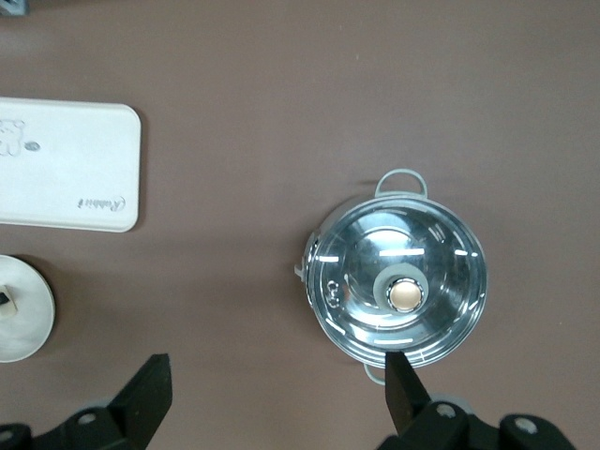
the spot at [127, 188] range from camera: 63 centimetres
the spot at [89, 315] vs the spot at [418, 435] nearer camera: the spot at [418, 435]
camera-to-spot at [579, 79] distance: 58 centimetres
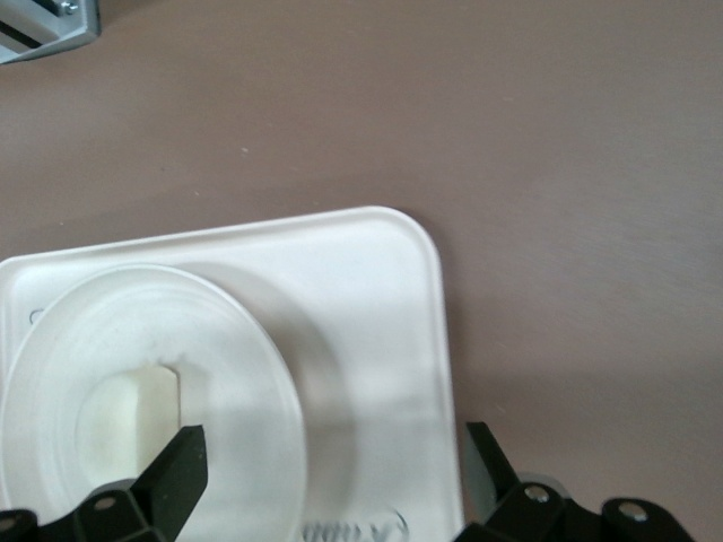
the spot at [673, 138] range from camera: 20 centimetres
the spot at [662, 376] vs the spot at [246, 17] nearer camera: the spot at [662, 376]
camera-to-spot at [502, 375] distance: 21 centimetres
